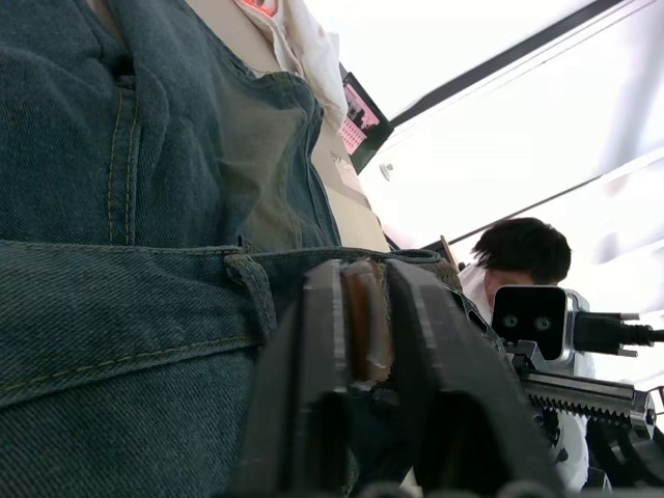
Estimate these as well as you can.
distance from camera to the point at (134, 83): 7.7 inches
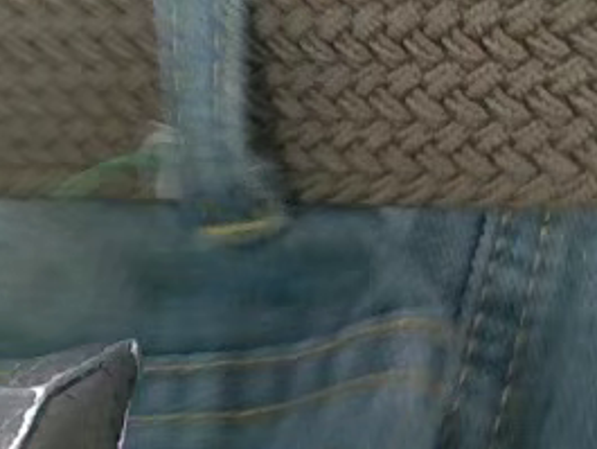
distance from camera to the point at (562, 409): 4.4 inches
